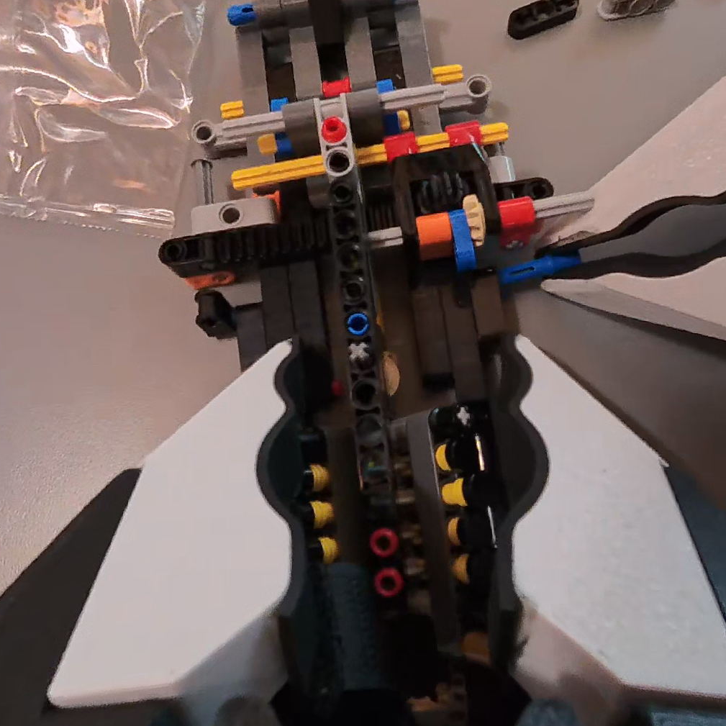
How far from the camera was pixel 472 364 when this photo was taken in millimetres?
149

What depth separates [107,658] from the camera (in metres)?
0.065

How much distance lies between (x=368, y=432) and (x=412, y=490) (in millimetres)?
17

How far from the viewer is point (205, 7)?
0.651 ft

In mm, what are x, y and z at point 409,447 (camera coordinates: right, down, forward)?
(11, 20, 135)

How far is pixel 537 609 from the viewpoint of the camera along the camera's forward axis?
0.217 feet

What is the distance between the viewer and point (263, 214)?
0.509 ft

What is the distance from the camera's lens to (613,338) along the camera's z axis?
0.161 m

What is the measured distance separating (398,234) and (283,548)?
0.091 m

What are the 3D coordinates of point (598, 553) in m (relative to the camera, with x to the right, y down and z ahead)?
(0.031, 0.026, 0.073)

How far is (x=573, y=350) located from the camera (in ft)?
0.528

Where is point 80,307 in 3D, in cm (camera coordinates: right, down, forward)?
(-8.1, -1.5, 17.6)

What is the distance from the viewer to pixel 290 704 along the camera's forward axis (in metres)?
0.124

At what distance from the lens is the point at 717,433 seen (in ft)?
0.496
